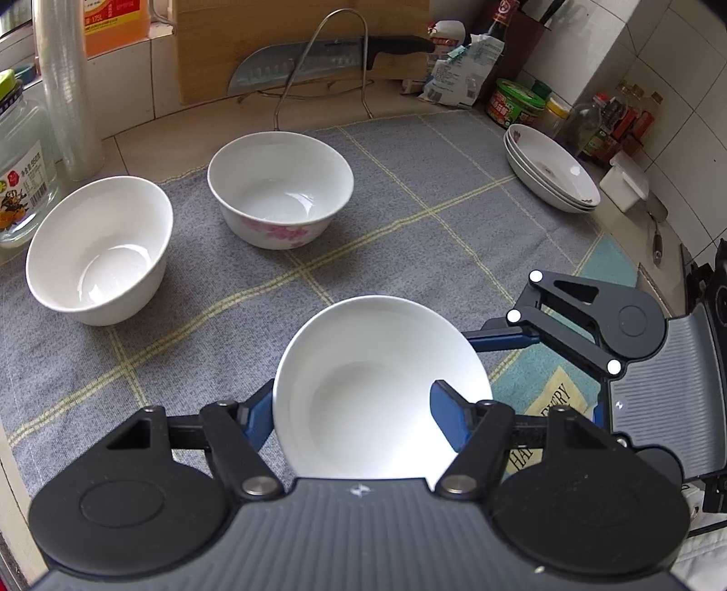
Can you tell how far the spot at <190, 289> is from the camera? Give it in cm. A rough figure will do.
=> 21 cm
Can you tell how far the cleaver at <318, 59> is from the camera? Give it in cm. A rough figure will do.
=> 29 cm
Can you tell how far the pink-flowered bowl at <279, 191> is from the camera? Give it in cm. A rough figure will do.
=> 28 cm
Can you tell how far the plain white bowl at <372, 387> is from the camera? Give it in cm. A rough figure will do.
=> 17 cm
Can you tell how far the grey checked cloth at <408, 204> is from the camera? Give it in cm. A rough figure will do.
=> 33 cm
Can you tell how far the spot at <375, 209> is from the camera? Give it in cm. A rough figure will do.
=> 31 cm
